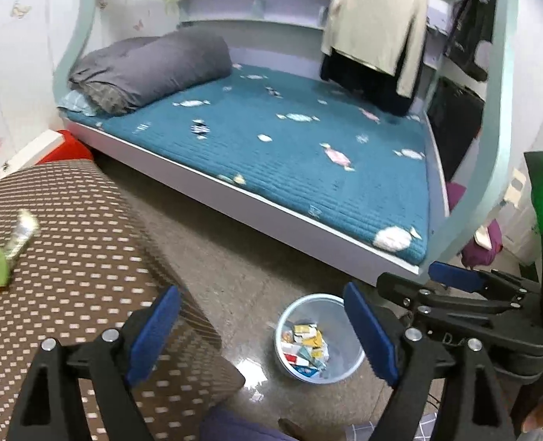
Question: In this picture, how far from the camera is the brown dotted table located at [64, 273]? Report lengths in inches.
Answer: 5.4in

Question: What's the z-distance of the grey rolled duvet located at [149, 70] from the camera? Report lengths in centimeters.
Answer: 87.4cm

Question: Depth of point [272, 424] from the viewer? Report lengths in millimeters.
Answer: 570mm

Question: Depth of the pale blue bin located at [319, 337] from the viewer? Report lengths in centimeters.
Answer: 74.1cm

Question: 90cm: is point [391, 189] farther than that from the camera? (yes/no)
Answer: no

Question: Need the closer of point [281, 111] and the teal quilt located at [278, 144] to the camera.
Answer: the teal quilt located at [278, 144]

